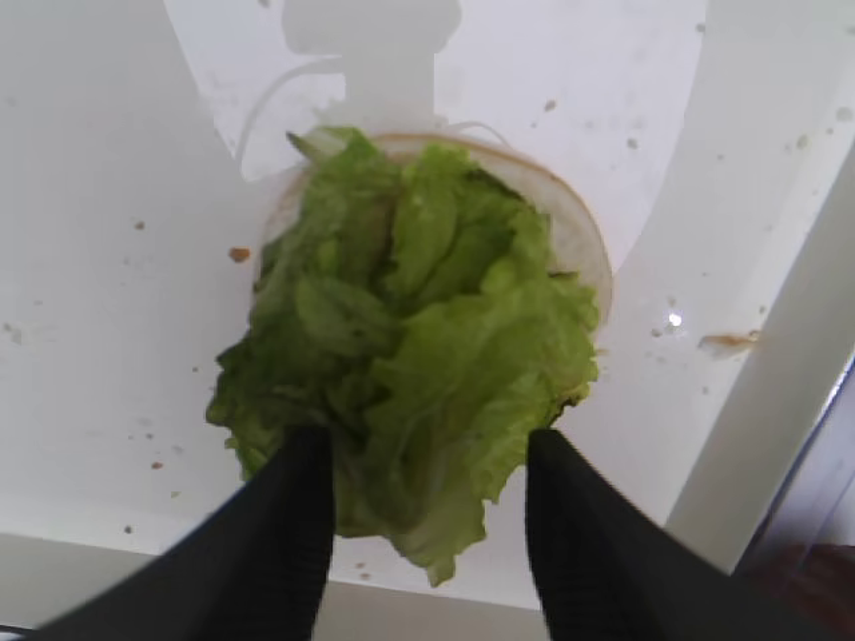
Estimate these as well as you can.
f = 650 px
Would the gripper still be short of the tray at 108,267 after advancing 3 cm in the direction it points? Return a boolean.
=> true
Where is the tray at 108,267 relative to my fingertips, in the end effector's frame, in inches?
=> Shift 3.1 in left, 0.9 in up and 2.2 in forward.
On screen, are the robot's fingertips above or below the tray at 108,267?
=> The robot's fingertips appear below the tray at 108,267 in the 2D image.
